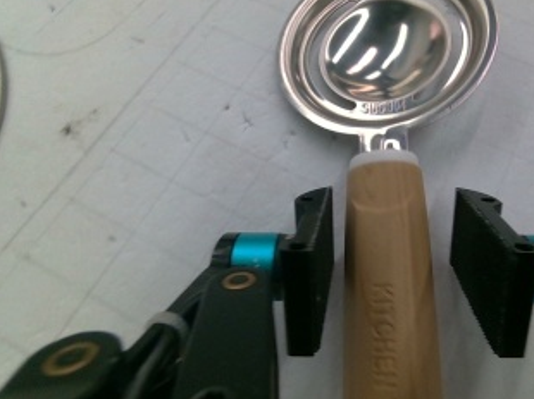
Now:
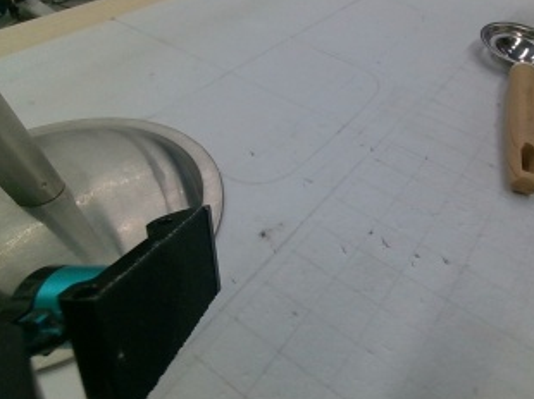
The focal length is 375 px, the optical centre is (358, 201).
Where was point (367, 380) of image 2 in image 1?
hidden
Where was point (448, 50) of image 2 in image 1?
out of view
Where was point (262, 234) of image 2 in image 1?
[67, 130]
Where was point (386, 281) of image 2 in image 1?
[245, 175]
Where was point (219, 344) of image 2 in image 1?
[2, 296]
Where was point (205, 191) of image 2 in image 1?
out of view
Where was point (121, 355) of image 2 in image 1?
on the gripper
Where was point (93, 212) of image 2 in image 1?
out of view
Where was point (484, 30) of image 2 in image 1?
out of view
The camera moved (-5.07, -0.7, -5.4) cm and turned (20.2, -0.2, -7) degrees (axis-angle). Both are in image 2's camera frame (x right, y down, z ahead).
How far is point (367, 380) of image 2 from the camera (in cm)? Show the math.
Same point in image 1: hidden, so can't triangulate
Estimated depth ~ 14.3 cm
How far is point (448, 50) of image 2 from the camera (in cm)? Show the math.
Same point in image 1: out of view, so can't triangulate
Estimated depth ~ 33.6 cm
